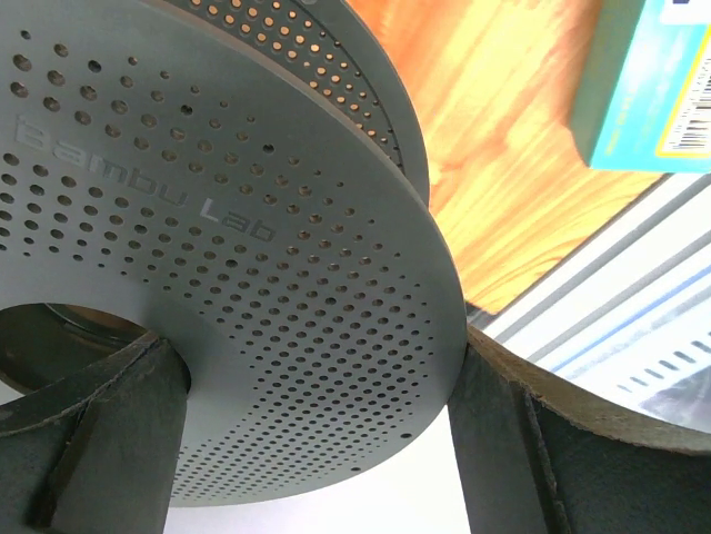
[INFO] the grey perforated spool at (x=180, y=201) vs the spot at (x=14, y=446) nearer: the spot at (x=14, y=446)
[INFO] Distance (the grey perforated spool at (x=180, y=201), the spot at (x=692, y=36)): 17.9 cm
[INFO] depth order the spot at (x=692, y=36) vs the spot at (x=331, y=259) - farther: the spot at (x=692, y=36)
